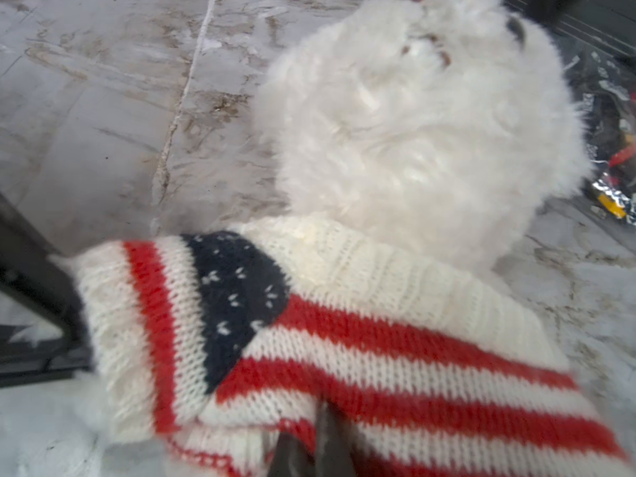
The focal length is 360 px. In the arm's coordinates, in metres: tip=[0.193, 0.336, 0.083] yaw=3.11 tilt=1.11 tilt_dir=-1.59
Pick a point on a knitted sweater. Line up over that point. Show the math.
Knitted sweater: at (415, 346)
Where the gripper would land: (309, 454)
Offset right in the image ≈ 0.030 m
Offset up in the image ≈ 0.015 m
Image right, in the arm's axes = (cos(yaw), sin(yaw)) = (cos(3.11), sin(3.11)) = (-1.000, 0.032)
Image up, in the arm's axes = (-sin(yaw), cos(yaw)) = (-0.032, -1.000)
Move = offset right · image right + offset up · image up = 0.030 · (-1.000, 0.032) + 0.015 · (-0.032, -1.000) = (-0.030, -0.014) m
Goal = tip + move = (0.193, 0.336) + (-0.030, -0.014) = (0.163, 0.322) m
Distance to move = √((-0.030)² + (-0.014)²) = 0.033 m
Lined up before moving (within 0.02 m)? 0.033 ≥ 0.02, so no
